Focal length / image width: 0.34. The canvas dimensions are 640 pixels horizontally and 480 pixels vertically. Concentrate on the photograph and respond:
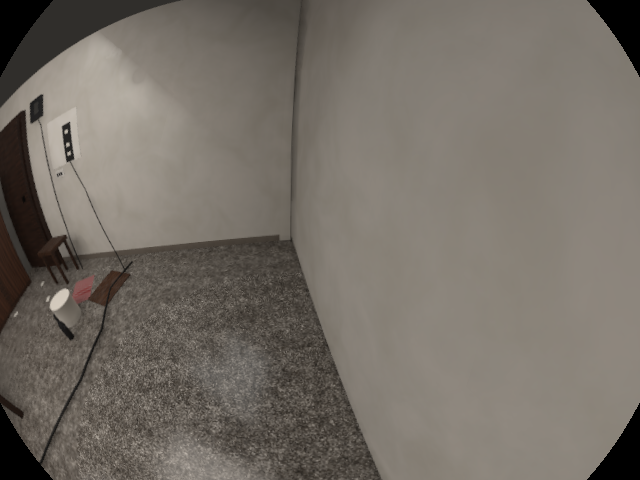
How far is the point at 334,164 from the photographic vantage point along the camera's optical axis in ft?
2.993

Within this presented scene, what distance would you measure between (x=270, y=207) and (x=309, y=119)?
1.072 meters

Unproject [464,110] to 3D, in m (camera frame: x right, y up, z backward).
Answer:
(0.249, 0.223, -0.267)

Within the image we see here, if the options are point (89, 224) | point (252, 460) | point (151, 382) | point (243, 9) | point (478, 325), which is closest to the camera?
point (478, 325)

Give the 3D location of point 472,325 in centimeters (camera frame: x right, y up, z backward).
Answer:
(27.5, -15.4, -30.1)

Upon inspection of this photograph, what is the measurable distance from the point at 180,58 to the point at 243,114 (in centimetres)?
85.0

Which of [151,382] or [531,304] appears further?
[151,382]

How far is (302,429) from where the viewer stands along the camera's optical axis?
2.673 ft

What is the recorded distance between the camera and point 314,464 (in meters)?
0.643

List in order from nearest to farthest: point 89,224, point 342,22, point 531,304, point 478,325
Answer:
1. point 531,304
2. point 478,325
3. point 342,22
4. point 89,224

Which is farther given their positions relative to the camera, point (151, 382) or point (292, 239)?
point (292, 239)

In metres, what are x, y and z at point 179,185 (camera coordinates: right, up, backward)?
(-1.338, 0.519, -1.714)

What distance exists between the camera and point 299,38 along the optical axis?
131.5 cm

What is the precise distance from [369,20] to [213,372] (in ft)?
5.975

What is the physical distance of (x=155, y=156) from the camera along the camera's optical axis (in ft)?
4.889

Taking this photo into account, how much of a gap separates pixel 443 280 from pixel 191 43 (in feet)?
7.576

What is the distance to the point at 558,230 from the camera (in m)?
0.152

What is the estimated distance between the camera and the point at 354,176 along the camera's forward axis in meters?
0.736

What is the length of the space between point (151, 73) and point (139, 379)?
7.820 ft

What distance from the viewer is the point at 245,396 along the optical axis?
0.942 m

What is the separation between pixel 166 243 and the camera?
6.423ft

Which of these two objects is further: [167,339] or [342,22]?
[167,339]

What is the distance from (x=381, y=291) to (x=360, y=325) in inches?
9.66
